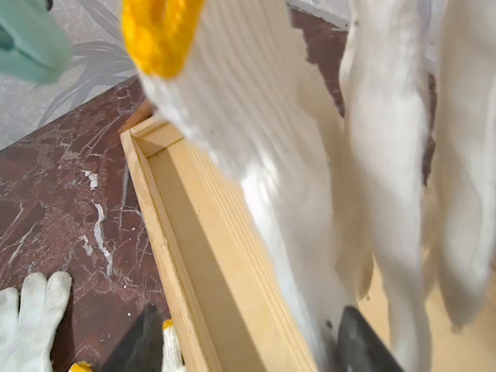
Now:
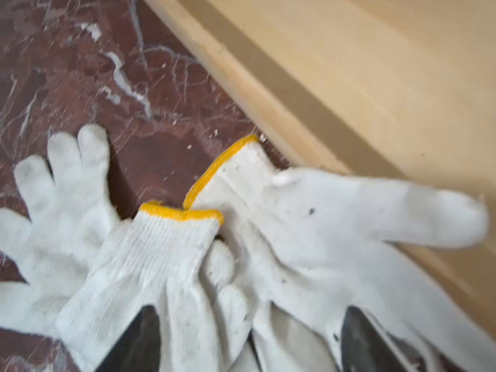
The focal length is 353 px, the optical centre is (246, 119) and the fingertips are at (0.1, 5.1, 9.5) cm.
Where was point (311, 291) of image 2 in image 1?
out of view
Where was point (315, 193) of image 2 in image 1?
out of view
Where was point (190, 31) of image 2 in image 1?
[147, 219]
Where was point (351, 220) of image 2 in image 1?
out of view
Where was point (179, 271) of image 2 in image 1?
out of view
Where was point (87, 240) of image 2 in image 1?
out of view
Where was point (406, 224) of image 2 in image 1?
out of view
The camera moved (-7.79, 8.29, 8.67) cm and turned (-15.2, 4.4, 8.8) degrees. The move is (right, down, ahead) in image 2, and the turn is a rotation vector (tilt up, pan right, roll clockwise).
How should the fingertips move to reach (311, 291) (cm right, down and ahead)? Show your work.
Match in image 1: out of view, so can't triangulate
Estimated depth: about 20.8 cm
Right of the camera: about 3.8 cm
Down from the camera: about 9.5 cm
Offset = (right, down, depth) - fingertips = (3.8, 9.5, 20.8) - (0.1, 5.1, 9.5) = (3.7, 4.4, 11.3) cm
Would closing now pinch that exact spot? no
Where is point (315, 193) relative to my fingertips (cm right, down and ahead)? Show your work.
Match in image 1: out of view, so can't triangulate
Estimated depth: about 19.6 cm
Right of the camera: about 3.8 cm
Down from the camera: about 3.8 cm
Offset = (right, down, depth) - fingertips = (3.8, 3.8, 19.6) - (0.1, 5.1, 9.5) = (3.7, -1.3, 10.1) cm
Would closing now pinch that exact spot? no
